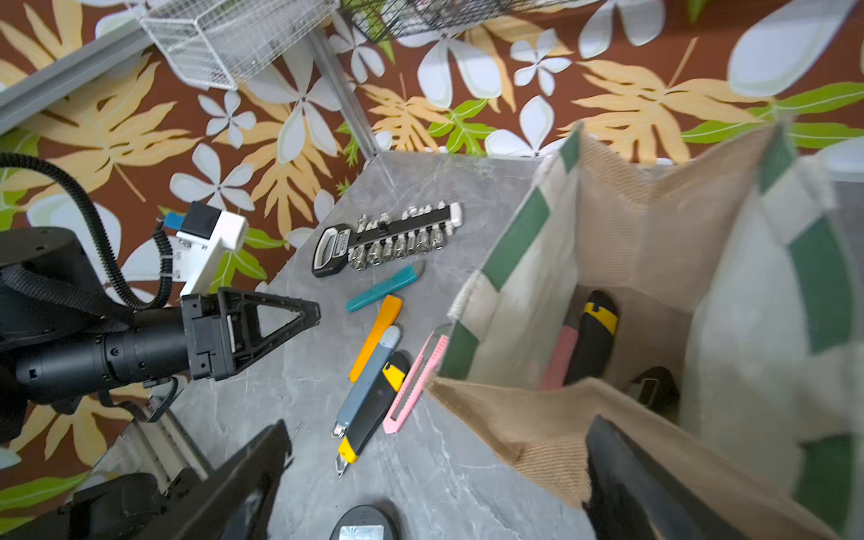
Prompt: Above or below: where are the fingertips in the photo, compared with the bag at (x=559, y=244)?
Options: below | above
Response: below

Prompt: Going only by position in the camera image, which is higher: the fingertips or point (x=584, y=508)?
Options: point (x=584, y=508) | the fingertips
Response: the fingertips

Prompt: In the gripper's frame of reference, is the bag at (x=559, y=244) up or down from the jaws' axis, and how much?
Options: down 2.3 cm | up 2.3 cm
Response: down 2.3 cm

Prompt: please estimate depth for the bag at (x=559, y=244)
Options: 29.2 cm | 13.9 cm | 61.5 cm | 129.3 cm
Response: 29.2 cm

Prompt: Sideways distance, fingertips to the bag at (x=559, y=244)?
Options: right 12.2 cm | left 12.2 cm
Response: right 12.2 cm

